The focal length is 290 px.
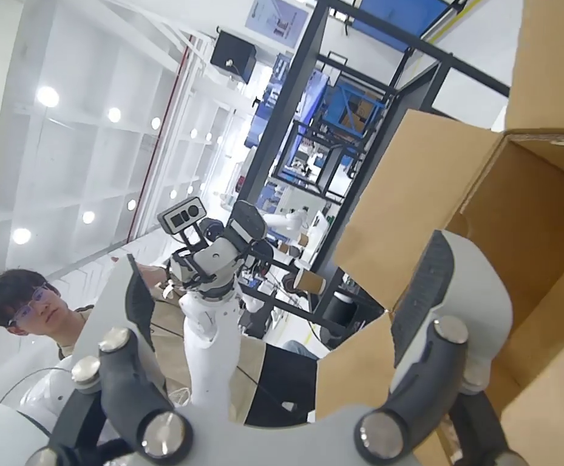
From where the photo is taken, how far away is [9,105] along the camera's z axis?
9.416 ft

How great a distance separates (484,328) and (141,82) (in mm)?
5873

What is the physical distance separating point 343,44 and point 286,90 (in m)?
2.90

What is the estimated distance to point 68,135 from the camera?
397.5 cm

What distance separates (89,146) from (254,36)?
117.85 inches

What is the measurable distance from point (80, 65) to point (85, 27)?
478 millimetres

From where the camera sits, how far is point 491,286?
77mm

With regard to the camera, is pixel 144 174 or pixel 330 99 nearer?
pixel 330 99

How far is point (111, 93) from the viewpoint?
14.227 feet

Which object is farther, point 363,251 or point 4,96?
point 4,96

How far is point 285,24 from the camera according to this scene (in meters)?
3.20

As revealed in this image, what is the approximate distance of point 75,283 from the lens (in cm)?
449.9

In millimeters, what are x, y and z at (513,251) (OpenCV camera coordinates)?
(262, 24, 315)

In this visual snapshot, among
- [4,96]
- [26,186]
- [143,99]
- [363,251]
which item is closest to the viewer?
[363,251]

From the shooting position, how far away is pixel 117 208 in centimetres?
540.8

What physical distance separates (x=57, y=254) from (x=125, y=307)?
570.3 cm

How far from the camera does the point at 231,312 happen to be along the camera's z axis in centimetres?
49.2

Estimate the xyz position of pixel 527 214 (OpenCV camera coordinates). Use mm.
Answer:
(265, -18, 297)

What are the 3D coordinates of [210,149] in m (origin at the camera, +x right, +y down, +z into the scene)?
(-1.473, -1.651, 5.989)

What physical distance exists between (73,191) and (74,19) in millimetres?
2362

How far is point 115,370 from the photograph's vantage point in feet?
0.24

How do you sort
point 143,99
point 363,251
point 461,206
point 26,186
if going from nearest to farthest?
point 461,206
point 363,251
point 26,186
point 143,99
